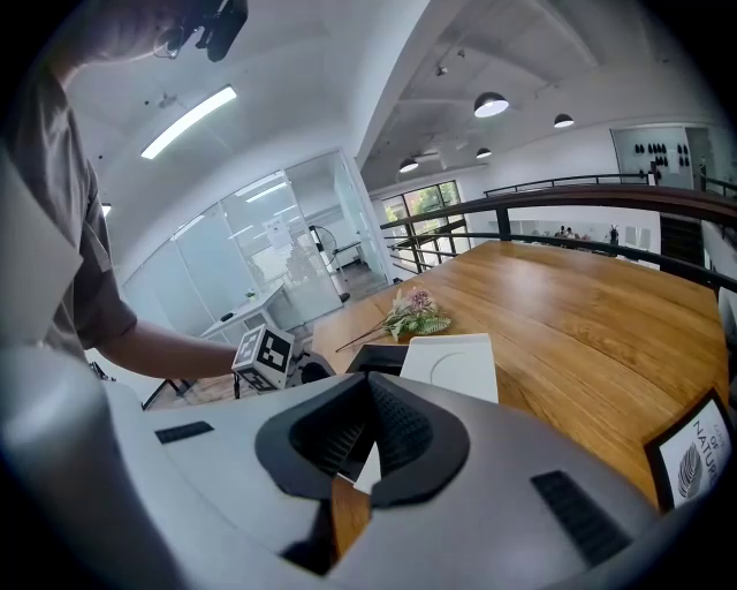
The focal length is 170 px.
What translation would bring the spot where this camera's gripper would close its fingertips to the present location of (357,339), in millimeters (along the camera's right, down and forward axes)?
(-28, 87, 386)

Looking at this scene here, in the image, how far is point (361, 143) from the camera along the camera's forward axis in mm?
1876

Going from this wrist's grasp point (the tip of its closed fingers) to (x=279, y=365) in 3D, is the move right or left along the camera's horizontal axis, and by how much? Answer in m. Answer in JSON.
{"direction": "left", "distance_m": 0.123}

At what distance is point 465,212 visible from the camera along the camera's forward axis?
1.077 m

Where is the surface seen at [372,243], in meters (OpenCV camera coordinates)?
(0.045, -0.778, 2.795)

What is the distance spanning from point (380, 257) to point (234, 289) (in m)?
2.416

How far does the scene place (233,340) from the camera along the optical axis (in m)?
2.535

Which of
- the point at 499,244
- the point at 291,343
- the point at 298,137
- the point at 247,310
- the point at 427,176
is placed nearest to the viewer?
the point at 291,343

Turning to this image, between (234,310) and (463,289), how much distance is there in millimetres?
2713

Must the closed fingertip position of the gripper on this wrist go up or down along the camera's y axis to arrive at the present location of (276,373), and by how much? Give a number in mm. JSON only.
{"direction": "down", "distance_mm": 63}

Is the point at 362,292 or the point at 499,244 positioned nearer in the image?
the point at 499,244

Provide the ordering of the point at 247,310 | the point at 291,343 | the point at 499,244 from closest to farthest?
the point at 291,343 → the point at 499,244 → the point at 247,310

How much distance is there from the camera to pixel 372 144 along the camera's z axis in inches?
76.83

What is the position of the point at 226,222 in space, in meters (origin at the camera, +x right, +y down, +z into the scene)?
(-2.154, -1.023, 2.079)

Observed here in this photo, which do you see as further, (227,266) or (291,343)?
(227,266)

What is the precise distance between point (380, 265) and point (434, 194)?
16.069ft

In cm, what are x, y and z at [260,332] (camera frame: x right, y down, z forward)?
(-15.7, 6.0, 22.3)

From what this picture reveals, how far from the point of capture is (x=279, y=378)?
212mm

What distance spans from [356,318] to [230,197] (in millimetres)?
2873

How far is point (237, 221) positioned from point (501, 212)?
3.074 meters

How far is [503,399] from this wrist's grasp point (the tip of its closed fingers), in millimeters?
260

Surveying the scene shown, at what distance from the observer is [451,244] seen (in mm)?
6197

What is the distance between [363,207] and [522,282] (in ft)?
8.108

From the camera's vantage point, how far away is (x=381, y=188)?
4660 millimetres

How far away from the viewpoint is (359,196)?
7.959 ft

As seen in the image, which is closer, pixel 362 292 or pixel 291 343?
pixel 291 343

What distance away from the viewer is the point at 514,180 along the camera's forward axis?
4.528 m
